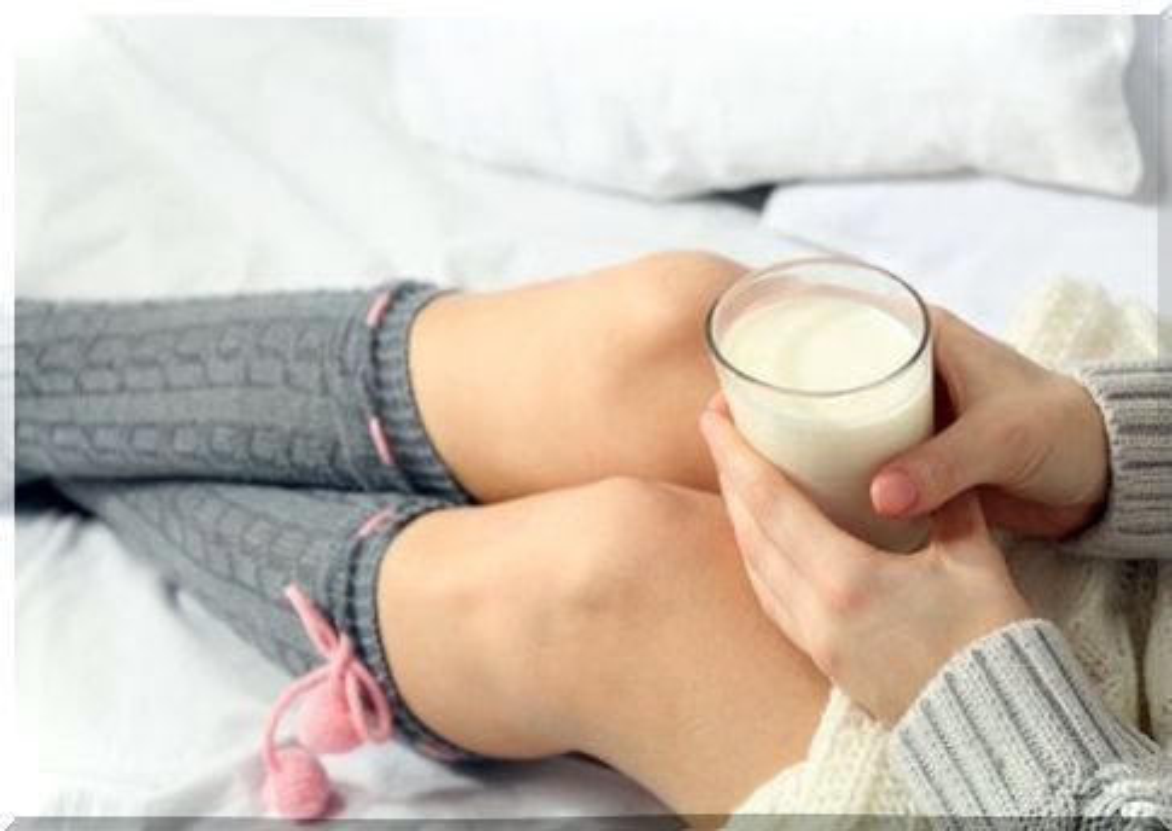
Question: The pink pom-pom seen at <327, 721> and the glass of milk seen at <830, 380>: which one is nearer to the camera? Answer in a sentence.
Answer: The nearer one is the glass of milk.

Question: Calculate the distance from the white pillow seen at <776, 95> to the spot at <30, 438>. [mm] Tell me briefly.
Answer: ~445mm

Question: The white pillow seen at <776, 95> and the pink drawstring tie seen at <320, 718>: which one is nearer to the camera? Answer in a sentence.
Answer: The pink drawstring tie is closest.

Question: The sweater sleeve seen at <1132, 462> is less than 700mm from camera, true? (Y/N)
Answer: N

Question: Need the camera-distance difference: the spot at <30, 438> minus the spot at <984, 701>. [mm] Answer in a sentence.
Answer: That's about 294mm.

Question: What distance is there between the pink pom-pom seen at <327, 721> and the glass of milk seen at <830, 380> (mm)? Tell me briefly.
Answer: roughly 315mm

